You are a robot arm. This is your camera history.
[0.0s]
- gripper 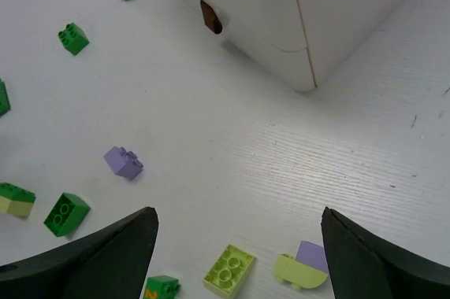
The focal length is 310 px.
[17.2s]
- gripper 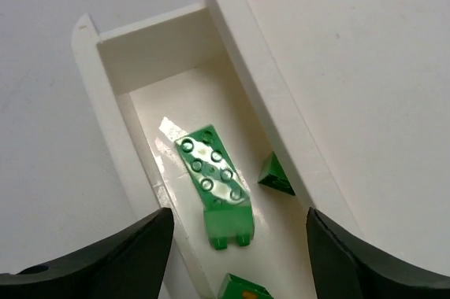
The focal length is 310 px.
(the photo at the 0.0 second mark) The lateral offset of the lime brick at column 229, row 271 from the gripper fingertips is 16 millimeters to the left.
